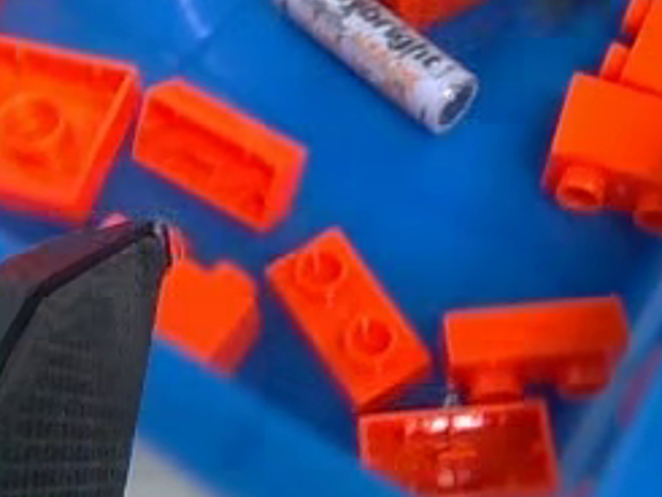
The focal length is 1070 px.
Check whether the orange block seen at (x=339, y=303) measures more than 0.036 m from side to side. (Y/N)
N.
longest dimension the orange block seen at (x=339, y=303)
0.029 m.
